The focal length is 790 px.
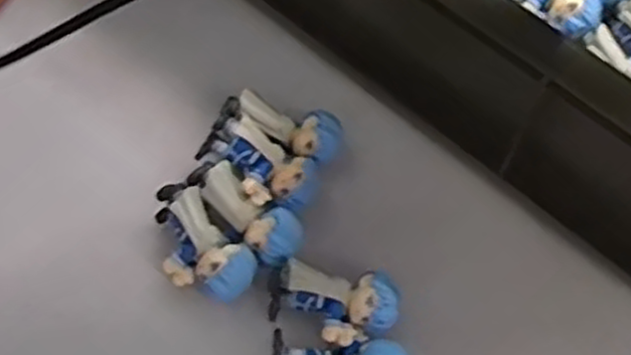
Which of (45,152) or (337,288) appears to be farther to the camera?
(45,152)

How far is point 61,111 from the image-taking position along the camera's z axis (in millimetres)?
421

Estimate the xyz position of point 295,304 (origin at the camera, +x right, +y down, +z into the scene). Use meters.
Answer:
(-0.009, 0.060, 0.378)

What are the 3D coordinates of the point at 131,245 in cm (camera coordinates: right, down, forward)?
(-9.3, 3.4, 40.8)

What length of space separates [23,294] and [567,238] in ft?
0.90

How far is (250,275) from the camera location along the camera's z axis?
1.248 feet

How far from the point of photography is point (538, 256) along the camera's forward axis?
1.303 feet

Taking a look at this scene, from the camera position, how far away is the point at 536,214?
15.84 inches

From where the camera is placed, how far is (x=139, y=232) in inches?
16.18

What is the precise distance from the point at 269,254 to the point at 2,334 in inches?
5.31

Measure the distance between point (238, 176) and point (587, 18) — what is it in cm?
19.7

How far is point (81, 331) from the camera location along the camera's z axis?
396 mm

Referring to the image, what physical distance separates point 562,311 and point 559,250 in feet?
0.10

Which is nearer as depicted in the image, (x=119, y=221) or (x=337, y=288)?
(x=337, y=288)

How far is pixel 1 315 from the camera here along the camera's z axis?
0.40 metres

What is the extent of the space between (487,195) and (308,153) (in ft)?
0.32

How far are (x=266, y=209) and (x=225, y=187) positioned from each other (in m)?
0.02

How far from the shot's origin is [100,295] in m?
0.40

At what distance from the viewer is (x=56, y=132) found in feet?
1.38

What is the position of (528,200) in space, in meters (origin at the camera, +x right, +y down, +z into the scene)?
(0.111, 0.012, 0.406)

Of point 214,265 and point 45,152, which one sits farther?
point 45,152
